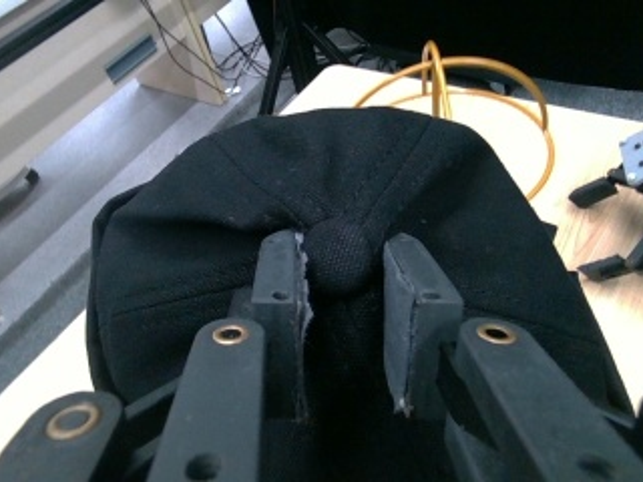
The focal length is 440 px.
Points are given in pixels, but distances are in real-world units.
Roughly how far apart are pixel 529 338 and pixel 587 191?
479 millimetres

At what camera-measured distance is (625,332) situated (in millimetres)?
406

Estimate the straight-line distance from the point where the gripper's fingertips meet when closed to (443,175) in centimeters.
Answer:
4.5

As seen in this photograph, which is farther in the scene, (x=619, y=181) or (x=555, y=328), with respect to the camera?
(x=619, y=181)

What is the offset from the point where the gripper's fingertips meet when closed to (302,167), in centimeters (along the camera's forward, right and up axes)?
(1.8, -0.8, 3.0)

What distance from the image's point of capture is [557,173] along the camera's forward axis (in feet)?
1.739

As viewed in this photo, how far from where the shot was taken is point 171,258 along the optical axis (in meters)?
0.121

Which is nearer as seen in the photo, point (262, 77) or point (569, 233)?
point (569, 233)

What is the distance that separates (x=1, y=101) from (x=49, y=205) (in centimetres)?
56.7

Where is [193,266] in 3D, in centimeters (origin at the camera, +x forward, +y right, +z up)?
(11.6, -3.5, -0.7)

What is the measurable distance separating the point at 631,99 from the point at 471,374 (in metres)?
1.686

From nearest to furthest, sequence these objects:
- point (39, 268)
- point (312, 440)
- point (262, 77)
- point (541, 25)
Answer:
point (312, 440) < point (541, 25) < point (39, 268) < point (262, 77)

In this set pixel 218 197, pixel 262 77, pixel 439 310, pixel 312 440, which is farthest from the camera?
pixel 262 77

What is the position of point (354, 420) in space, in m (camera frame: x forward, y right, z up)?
(0.099, 0.007, -0.041)

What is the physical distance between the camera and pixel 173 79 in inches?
73.98

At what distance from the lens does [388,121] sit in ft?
0.477

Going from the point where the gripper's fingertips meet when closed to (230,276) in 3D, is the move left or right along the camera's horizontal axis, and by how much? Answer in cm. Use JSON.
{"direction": "left", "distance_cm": 2.6}

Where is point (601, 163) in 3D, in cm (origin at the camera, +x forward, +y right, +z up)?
(52.8, 32.6, 9.0)

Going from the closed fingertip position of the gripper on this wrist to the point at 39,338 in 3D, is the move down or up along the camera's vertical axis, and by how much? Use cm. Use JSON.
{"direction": "down", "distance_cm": 29.0}

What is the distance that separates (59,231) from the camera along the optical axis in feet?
5.065

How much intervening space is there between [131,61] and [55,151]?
0.721m

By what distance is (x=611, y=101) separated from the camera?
4.631 ft

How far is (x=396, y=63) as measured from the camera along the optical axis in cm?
174.9

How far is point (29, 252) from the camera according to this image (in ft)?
4.952

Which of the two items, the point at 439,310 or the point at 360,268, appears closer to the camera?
the point at 439,310

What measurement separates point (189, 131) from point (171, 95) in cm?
32.4

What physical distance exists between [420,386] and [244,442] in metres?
0.044
